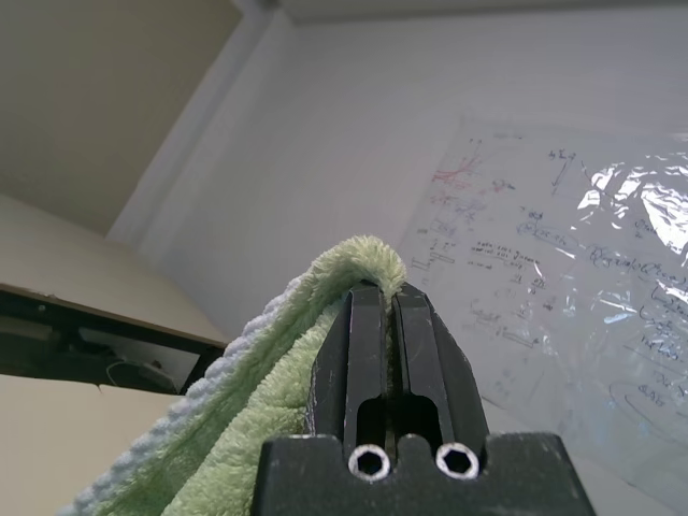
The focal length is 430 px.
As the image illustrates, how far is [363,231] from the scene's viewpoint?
1.464 metres
